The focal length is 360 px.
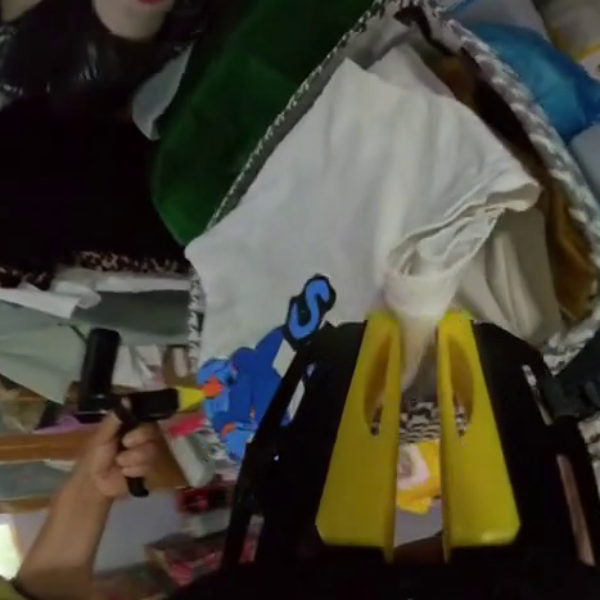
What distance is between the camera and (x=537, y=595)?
33 millimetres

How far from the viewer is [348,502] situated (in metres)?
0.06

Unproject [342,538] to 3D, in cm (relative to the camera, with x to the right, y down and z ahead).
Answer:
(0.5, 4.3, 5.7)

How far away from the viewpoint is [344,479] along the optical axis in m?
0.07

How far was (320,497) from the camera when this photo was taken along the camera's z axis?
65mm

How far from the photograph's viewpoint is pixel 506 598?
0.04 meters

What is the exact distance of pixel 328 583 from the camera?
46mm

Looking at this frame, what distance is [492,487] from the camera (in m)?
0.06

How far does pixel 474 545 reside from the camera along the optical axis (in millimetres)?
49

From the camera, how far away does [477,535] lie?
5.0 centimetres
